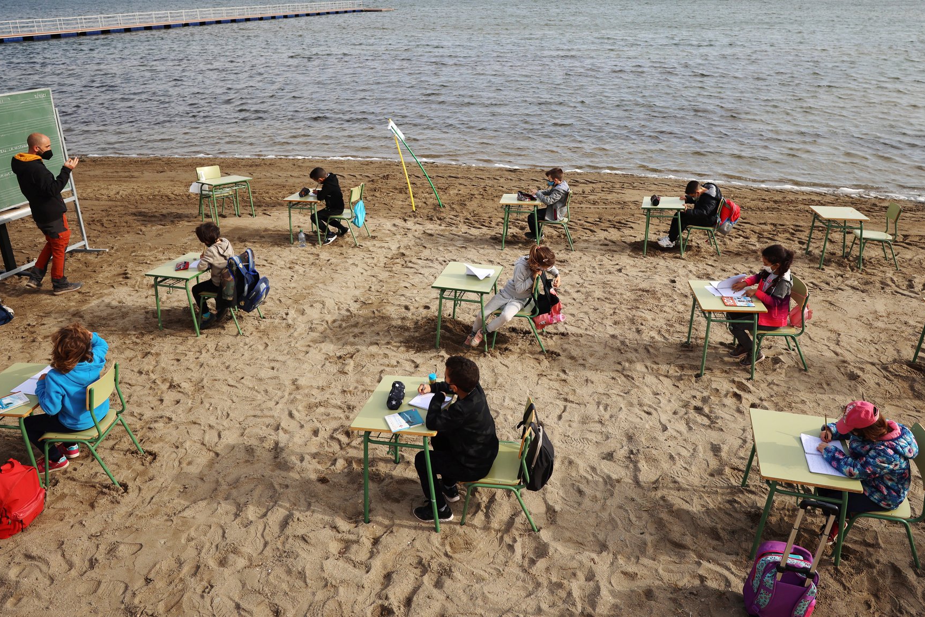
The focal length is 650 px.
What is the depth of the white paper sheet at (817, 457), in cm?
405.5
